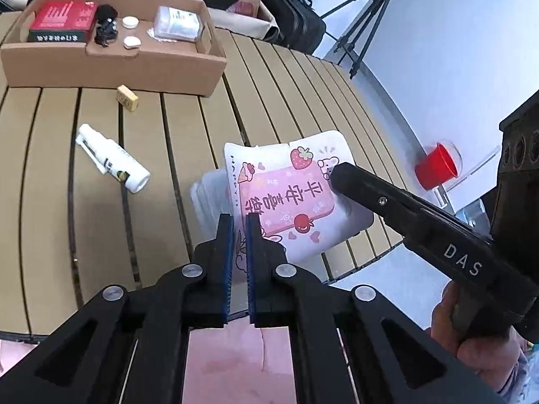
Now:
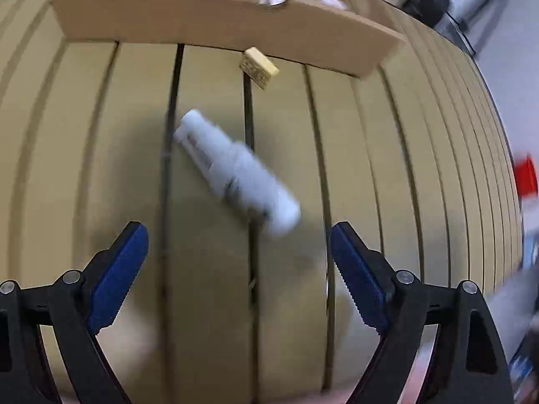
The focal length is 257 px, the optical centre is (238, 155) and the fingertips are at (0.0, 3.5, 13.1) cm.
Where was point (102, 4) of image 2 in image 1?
[32, 63]
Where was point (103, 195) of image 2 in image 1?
[35, 180]
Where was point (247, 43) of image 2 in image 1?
[119, 83]
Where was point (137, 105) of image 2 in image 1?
[53, 125]
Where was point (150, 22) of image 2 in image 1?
[61, 73]
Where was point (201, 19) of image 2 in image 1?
[91, 70]
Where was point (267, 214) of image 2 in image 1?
[127, 174]
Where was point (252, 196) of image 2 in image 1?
[118, 166]
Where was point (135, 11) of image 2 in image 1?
[52, 67]
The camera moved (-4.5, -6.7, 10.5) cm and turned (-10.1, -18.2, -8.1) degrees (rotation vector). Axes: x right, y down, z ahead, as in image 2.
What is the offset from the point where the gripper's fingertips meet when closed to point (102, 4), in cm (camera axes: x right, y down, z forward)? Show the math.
Same point in image 1: (32, 63)
Lens distortion: too large to triangulate
Estimated depth: about 14.9 cm
Right of the camera: about -10.2 cm
Down from the camera: about -11.3 cm
From the fingertips = (right, down, depth) - fingertips = (-10.2, -11.3, 14.9) - (0.0, 3.5, 13.1) = (-10.2, -14.8, 1.8) cm
Between the fingers? no
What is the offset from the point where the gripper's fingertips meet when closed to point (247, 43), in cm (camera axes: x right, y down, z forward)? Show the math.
Same point in image 1: (119, 83)
Lens distortion: too large to triangulate
Estimated depth: about 20.2 cm
Right of the camera: about 0.8 cm
Down from the camera: about -9.4 cm
From the fingertips = (right, down, depth) - fingertips = (0.8, -9.4, 20.2) - (0.0, 3.5, 13.1) = (0.8, -12.9, 7.1) cm
Between the fingers? no
